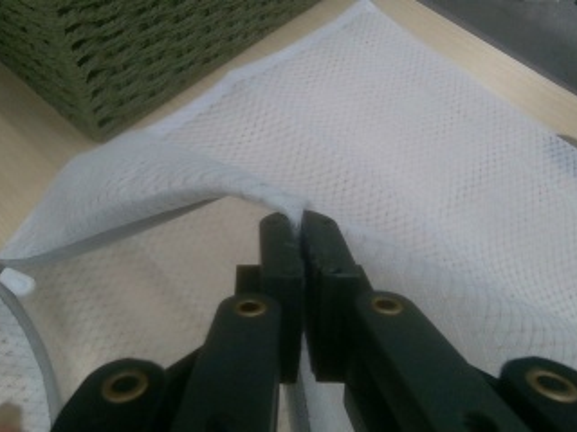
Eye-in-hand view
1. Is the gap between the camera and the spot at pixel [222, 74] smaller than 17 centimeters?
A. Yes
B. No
B
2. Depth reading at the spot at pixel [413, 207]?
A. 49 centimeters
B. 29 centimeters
B
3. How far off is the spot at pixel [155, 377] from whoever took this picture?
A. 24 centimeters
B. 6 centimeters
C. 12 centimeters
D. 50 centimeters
B
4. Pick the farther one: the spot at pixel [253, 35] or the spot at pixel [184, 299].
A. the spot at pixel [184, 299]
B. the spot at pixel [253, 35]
B
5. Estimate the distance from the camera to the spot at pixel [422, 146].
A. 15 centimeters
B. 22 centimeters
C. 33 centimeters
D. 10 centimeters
C
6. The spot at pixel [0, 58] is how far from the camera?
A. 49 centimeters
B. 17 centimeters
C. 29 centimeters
C
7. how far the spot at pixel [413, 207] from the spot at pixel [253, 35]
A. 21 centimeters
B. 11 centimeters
A
